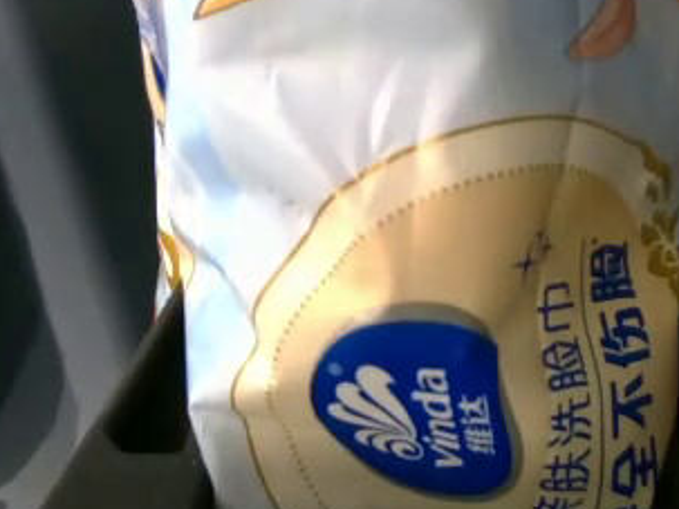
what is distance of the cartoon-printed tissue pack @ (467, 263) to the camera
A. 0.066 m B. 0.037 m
A. 0.066 m
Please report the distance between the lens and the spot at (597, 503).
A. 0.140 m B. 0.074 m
B. 0.074 m
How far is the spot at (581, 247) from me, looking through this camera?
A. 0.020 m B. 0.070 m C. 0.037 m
B. 0.070 m
